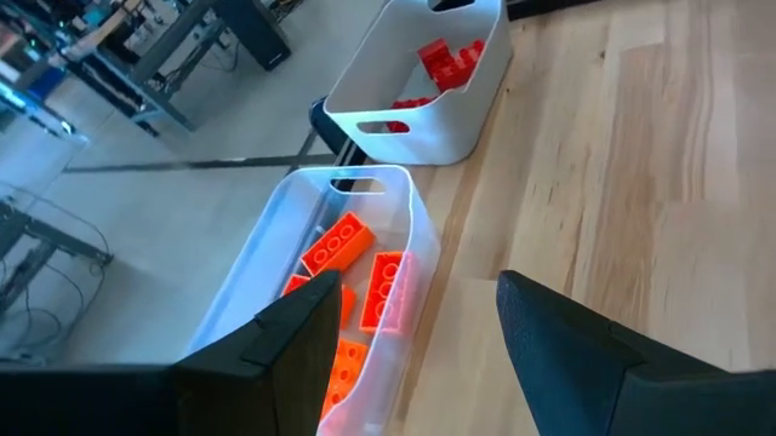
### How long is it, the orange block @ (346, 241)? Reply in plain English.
Somewhere around 6.4 cm.

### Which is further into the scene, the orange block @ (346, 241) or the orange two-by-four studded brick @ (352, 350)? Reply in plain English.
The orange block, it's more distant.

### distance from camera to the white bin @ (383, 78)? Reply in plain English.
I'd say 45.2 cm.

